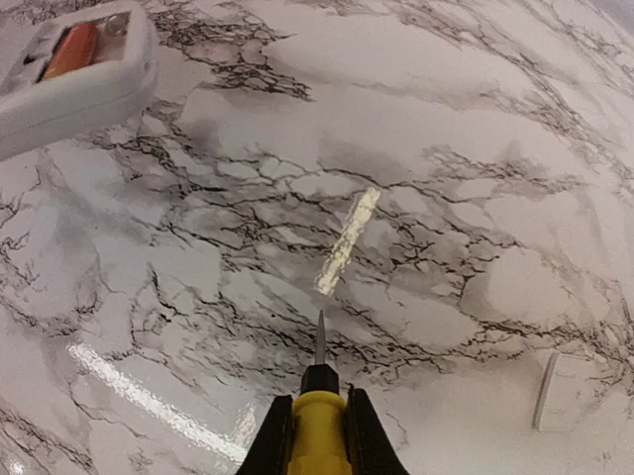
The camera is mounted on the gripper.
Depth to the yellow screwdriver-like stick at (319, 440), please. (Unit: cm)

7.4 cm

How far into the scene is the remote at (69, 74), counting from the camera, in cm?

5.0 cm

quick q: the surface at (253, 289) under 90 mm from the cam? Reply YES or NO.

NO

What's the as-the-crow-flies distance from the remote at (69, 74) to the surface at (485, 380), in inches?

8.4 in

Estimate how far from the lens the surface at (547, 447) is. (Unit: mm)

149 mm

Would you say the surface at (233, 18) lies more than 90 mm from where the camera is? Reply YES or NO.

YES

